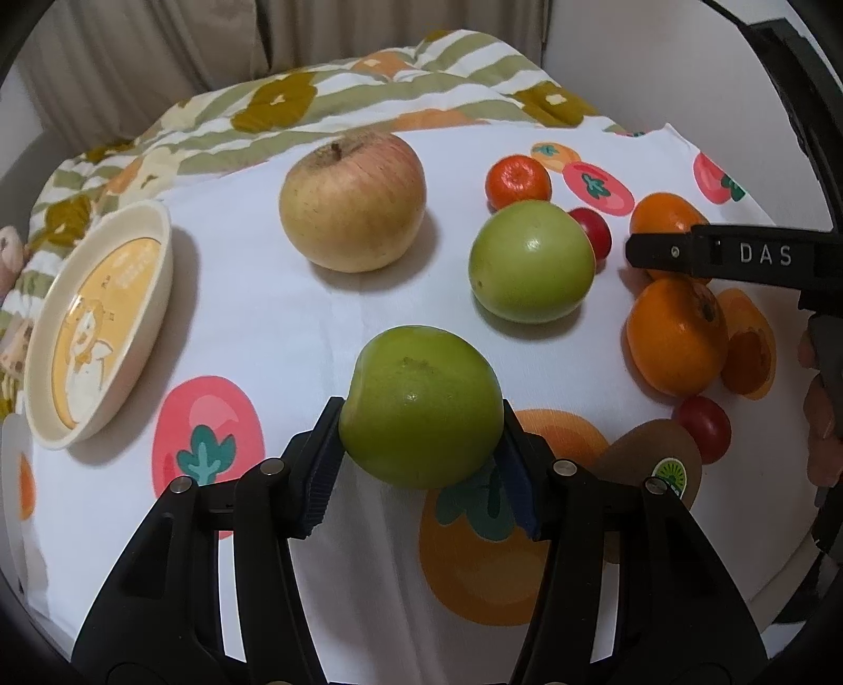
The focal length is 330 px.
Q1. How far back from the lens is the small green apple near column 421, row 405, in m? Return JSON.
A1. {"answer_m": 0.081}

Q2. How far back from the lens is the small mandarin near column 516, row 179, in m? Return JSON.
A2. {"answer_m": 0.161}

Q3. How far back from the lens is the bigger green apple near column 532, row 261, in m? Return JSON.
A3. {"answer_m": 0.116}

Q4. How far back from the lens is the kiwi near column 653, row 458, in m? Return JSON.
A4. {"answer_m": 0.081}

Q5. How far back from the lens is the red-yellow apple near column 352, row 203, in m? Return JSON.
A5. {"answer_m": 0.120}

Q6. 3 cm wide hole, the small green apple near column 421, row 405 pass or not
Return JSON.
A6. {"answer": false}

